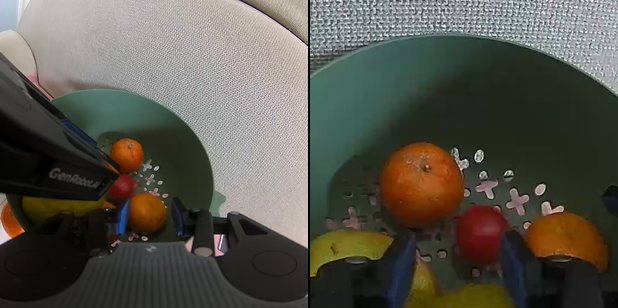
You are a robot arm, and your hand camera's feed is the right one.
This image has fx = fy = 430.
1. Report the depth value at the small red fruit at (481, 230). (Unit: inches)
about 7.9 inches
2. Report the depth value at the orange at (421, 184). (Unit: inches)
about 8.3 inches
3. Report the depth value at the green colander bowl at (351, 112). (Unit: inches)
about 8.1 inches
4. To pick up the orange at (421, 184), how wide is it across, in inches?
about 1.7 inches
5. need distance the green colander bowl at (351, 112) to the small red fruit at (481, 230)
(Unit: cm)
about 8.5 centimeters
